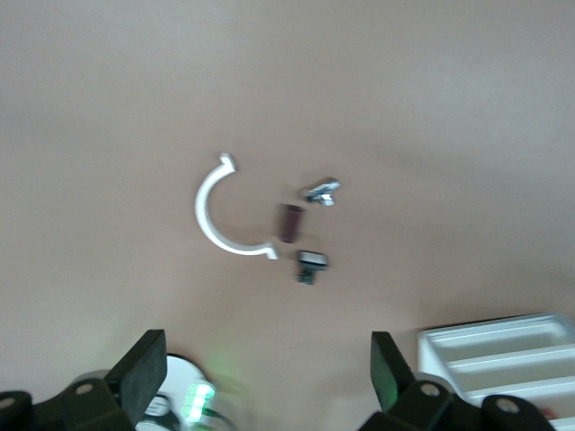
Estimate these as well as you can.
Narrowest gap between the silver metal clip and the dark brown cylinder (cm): 1.7
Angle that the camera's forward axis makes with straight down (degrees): 22
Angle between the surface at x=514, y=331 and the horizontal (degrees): 1
